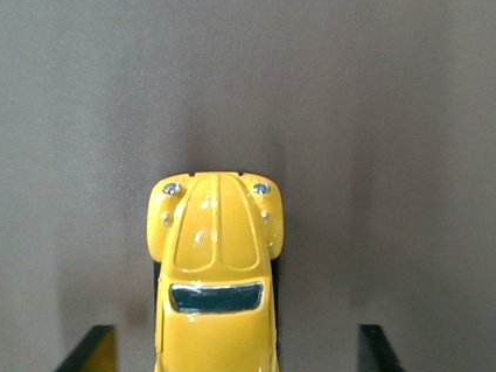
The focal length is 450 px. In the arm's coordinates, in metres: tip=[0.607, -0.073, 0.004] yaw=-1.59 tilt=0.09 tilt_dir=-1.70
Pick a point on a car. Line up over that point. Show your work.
Car: pixel (217, 308)
Where the gripper would land: (237, 336)
Error right in the picture ≈ -0.005 m
Error up in the picture ≈ 0.020 m
Picture right, in the arm's axes = (cos(yaw), sin(yaw)) = (cos(-1.59), sin(-1.59)) = (-0.019, -1.000)
Picture up, in the arm's axes = (-sin(yaw), cos(yaw)) = (1.000, -0.019)
Move = error right × picture right + error up × picture up = -0.005 × (-0.019, -1.000) + 0.020 × (1.000, -0.019) = (0.020, 0.005) m
Target = tip + move = (0.607, -0.073) + (0.020, 0.005) = (0.627, -0.068) m
Distance to move = √(0.020² + 0.005²) = 0.021 m
Lined up to begin with (within 0.02 m)? 0.021 ≥ 0.02, so no
